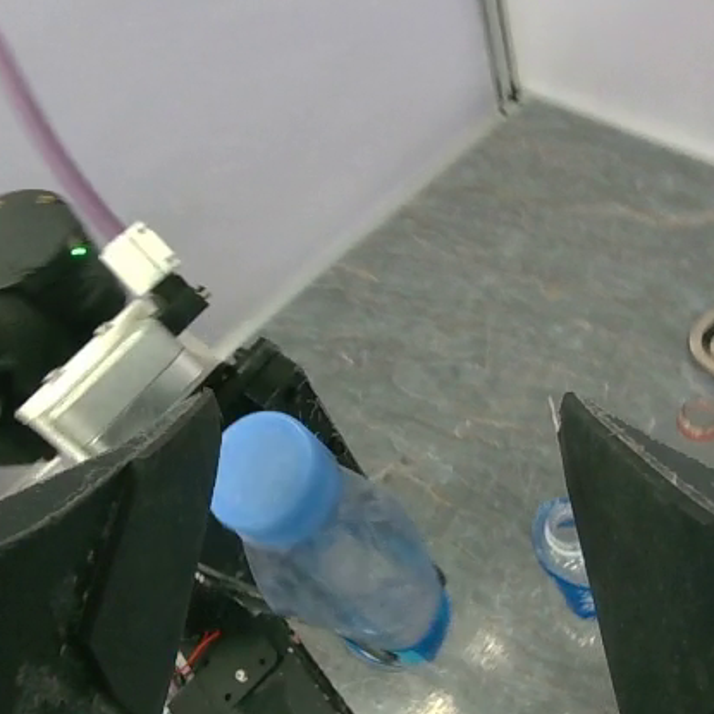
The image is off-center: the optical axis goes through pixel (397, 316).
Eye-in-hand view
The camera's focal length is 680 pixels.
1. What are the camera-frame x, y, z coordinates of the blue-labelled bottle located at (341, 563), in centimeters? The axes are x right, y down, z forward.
(-1.7, 7.6, 20.7)
